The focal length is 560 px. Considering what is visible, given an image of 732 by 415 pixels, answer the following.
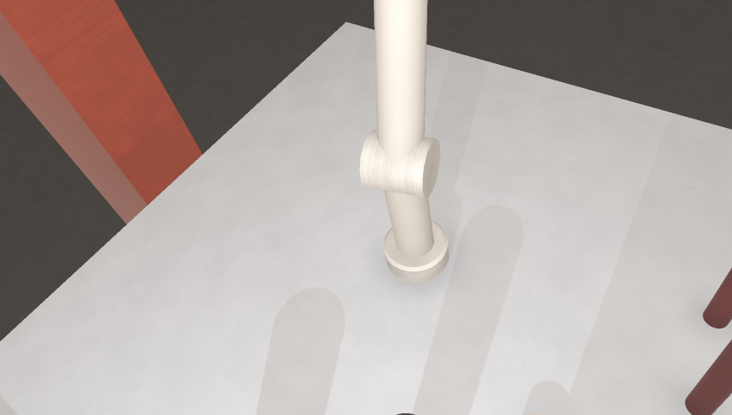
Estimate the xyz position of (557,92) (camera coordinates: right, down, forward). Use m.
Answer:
(0.303, -0.181, 0.879)

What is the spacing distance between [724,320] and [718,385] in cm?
12.4

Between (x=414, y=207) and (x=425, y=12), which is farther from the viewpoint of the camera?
(x=414, y=207)

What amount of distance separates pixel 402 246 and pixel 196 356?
0.294m

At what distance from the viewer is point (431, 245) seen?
68.9 centimetres

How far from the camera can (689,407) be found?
1.835 ft

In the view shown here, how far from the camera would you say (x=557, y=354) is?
0.622m

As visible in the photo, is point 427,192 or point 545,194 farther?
point 545,194

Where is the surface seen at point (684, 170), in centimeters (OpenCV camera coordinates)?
(42.8, -4.9, 74.6)

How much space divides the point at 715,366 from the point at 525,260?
0.811 ft

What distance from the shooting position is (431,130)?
2.869ft

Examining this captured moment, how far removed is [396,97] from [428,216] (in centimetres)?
17.3

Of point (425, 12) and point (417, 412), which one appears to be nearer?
point (425, 12)

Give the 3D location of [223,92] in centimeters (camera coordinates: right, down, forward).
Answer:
(-65.3, -52.3, 253.9)

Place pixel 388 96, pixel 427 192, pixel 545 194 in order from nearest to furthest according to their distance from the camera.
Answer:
pixel 388 96 → pixel 427 192 → pixel 545 194

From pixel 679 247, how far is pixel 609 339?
0.157 metres

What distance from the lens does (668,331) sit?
0.617 m

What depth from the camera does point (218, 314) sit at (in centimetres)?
73.1

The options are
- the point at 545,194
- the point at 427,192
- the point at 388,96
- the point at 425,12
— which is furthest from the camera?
the point at 545,194

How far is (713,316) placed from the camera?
1.965 ft

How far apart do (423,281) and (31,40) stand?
3.094 ft

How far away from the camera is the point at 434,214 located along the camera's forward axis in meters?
0.772

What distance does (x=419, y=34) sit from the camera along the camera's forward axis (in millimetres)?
504
